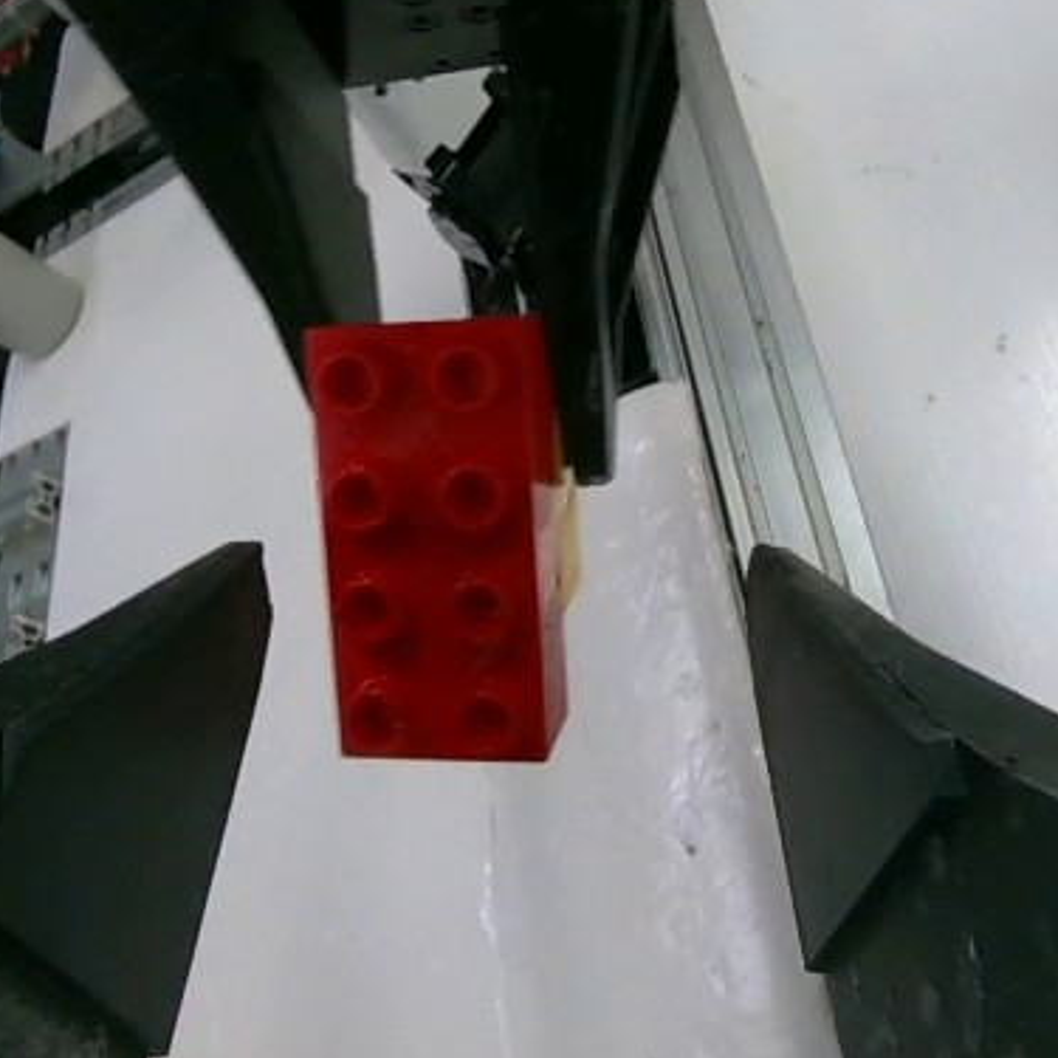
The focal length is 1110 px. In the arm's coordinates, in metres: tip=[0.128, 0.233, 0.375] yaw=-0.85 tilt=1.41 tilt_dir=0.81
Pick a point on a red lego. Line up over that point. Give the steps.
Red lego: at (438, 447)
Going straight down, the gripper lands at: (515, 576)
Gap right in the picture ≈ -0.006 m
Gap up in the picture ≈ 0.016 m
Picture right, in the arm's axes = (cos(yaw), sin(yaw)) = (cos(-0.85), sin(-0.85)) = (0.660, -0.751)
Picture up, in the arm's axes = (-sin(yaw), cos(yaw)) = (0.751, 0.660)
Move = gap right · picture right + gap up · picture up = -0.006 · (0.660, -0.751) + 0.016 · (0.751, 0.660) = (0.008, 0.015) m
Target = tip + move = (0.128, 0.233) + (0.008, 0.015) = (0.136, 0.248) m
Length of the move = √(0.008² + 0.015²) = 0.017 m
Lined up before moving (within 0.02 m)? 0.017 < 0.02, so yes
